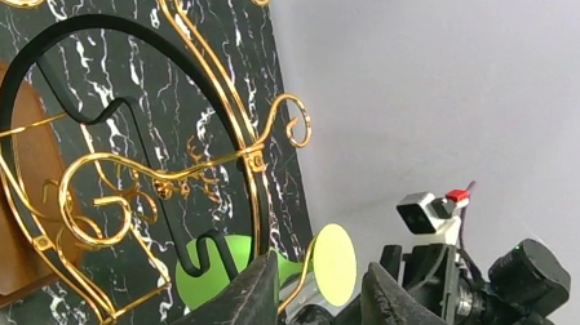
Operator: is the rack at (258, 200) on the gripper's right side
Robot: No
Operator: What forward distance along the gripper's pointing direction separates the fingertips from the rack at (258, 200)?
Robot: 139mm
